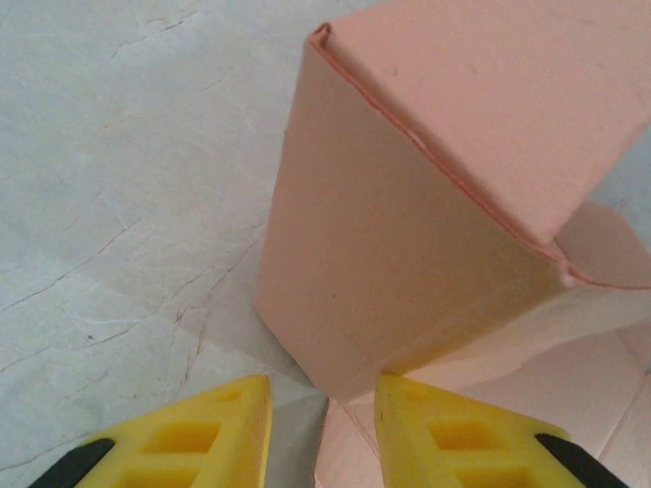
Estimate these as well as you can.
(1) Give the 3D distance separating the point at column 313, row 163 and the point at column 395, row 334. Answer in metres. Roughly is fine. Leave out the unit.
Solution: 0.04
(2) Let me know the depth of the point at column 78, row 326. Answer in metres. Roughly is fine. Leave out the unit.
Solution: 0.12
(3) Can you tell how far the point at column 295, row 141 is from the camera? Answer in metres. Roughly is fine. Leave out the unit.
Solution: 0.07
(4) What's the depth of the point at column 644, row 159 in this frame? Answer in metres. Roughly is fine. Leave out the unit.
Solution: 0.25
(5) Is distance camera to the point at column 409, row 333 smaller than 0.06 m? Yes or no?
Solution: No.
(6) What's the distance from my viewpoint to the point at column 313, row 163? Answer in metres. Roughly is fine. Leave out the unit.
Solution: 0.07
(7) Can you measure the point at column 409, row 333 to the point at column 303, row 386? Answer in metres. Roughly is fine. Leave out the unit.
Solution: 0.07
(8) distance from camera to the point at column 395, row 334? Answer in metres. Roughly is fine. Leave out the unit.
Solution: 0.08
